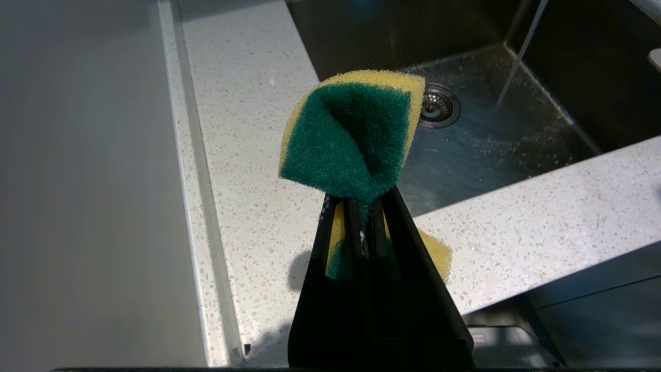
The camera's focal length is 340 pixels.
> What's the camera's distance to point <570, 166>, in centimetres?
About 36.2 centimetres.
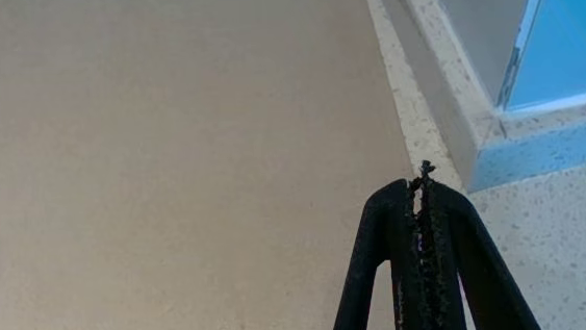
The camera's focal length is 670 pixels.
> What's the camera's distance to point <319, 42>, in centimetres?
About 41.9 centimetres.
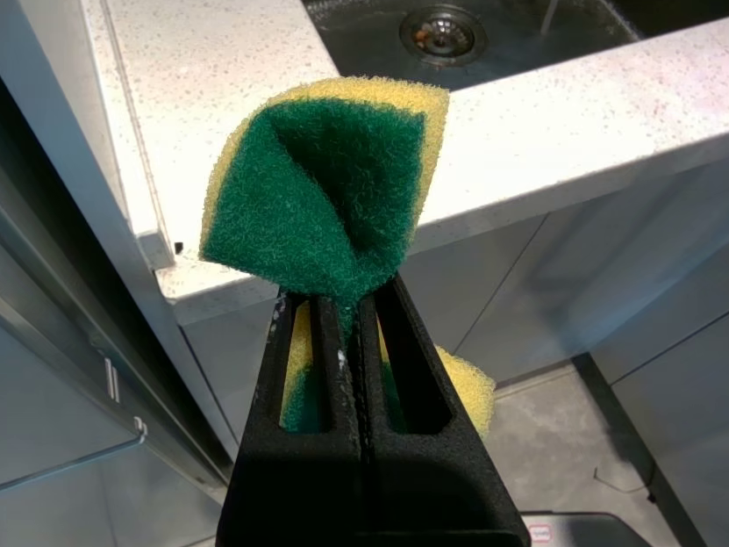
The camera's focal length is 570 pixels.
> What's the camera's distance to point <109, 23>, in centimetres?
About 39.5 centimetres.
